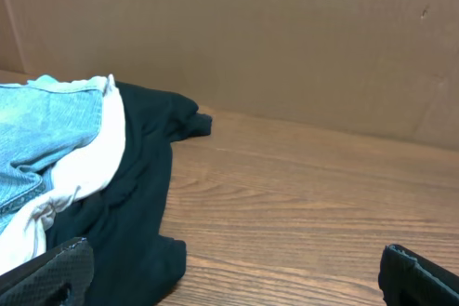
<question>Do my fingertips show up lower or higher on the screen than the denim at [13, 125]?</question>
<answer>Lower.</answer>
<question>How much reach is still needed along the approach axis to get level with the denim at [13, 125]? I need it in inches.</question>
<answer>About 9.8 inches.</answer>
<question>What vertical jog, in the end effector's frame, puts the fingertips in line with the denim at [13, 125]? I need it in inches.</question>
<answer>Down: 2.1 inches.</answer>
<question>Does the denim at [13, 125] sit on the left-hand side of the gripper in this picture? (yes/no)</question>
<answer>yes</answer>
